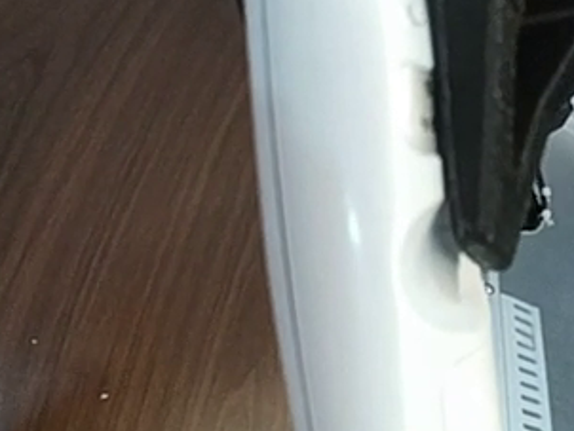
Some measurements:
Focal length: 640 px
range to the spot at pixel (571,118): 0.69 m.
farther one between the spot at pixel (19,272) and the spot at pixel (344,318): The spot at pixel (19,272).
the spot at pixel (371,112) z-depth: 0.08 m.
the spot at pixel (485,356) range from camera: 0.08 m.
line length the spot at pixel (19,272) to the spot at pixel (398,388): 0.28 m.
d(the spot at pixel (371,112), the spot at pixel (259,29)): 0.02 m.
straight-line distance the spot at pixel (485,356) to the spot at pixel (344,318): 0.02 m.
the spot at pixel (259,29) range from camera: 0.08 m.
